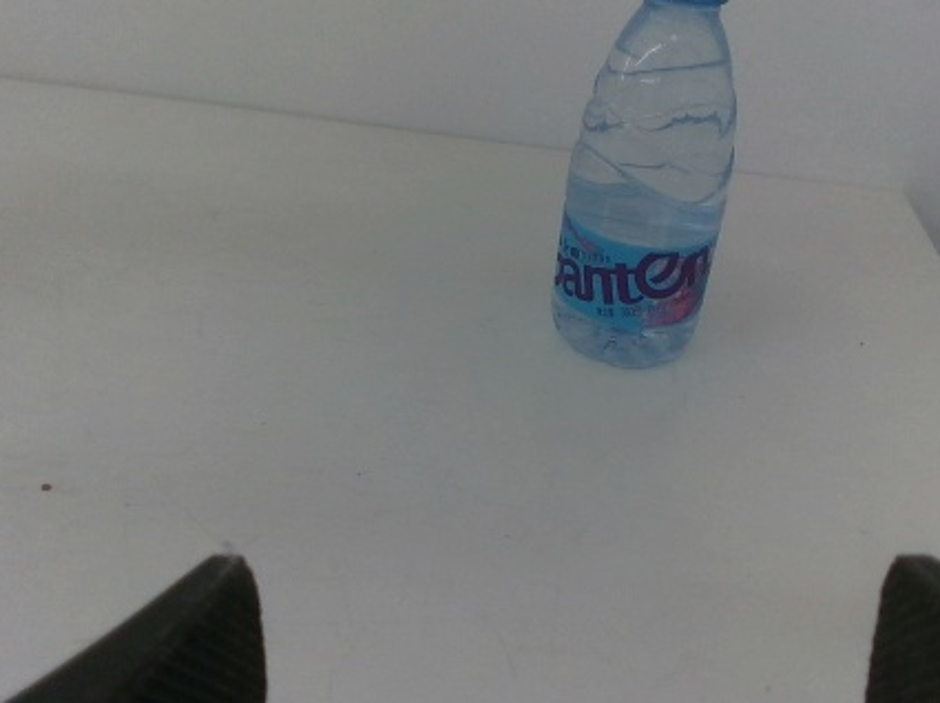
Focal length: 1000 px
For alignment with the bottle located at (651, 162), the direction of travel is right.
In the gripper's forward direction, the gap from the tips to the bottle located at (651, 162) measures 289 millimetres.
